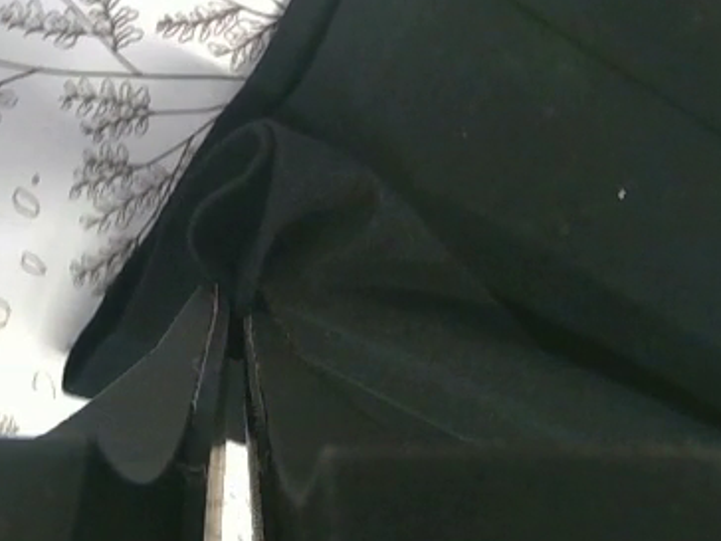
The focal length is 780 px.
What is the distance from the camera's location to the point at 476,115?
182 millimetres

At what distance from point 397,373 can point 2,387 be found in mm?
97

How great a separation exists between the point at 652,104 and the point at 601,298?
2.09 inches

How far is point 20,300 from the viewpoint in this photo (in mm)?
169

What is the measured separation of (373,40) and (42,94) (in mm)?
70

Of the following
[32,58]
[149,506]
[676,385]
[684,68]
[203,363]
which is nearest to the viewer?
[149,506]

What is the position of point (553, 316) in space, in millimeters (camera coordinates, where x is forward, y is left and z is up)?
(218, -50, -12)

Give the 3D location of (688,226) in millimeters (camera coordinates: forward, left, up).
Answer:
(216, -84, 12)

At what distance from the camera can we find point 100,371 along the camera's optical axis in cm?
18.4

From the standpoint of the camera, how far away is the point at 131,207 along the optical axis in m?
0.167

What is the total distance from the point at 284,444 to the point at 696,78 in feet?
0.517

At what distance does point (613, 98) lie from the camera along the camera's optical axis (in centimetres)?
19.1

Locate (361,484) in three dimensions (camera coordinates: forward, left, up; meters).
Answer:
(0.039, 0.000, -0.010)

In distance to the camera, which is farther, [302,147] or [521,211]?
[521,211]

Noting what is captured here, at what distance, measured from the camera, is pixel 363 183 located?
0.176 metres

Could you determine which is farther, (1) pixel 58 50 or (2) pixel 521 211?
(2) pixel 521 211

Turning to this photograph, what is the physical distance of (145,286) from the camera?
17.6cm

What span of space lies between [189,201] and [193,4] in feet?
0.139

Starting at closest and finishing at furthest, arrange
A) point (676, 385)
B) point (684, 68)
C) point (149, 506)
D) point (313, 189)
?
point (149, 506) → point (313, 189) → point (684, 68) → point (676, 385)

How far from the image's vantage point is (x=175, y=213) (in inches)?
6.63

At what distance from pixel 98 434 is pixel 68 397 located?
11.7 cm

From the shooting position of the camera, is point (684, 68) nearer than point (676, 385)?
Yes

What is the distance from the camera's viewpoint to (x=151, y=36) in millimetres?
150
